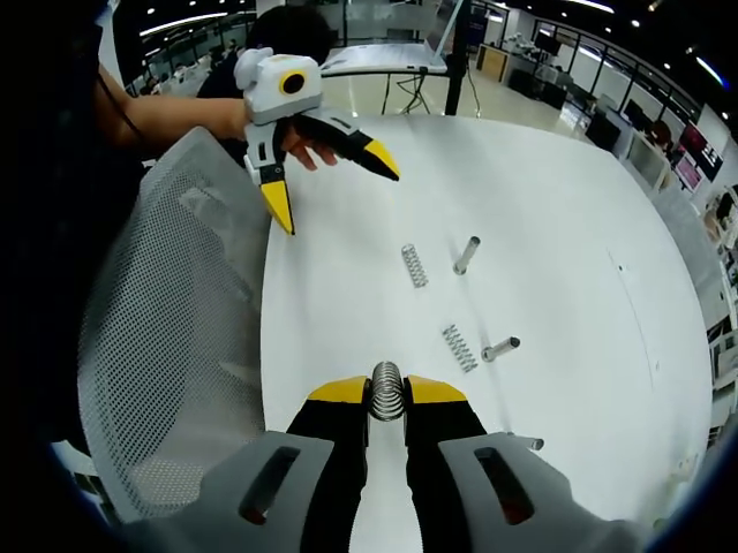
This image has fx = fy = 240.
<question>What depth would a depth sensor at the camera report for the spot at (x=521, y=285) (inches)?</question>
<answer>10.7</answer>
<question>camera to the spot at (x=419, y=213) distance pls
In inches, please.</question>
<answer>12.9</answer>
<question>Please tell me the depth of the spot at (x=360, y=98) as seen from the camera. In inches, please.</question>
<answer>84.1</answer>
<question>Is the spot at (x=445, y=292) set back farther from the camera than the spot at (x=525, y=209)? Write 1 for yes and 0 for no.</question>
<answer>0</answer>
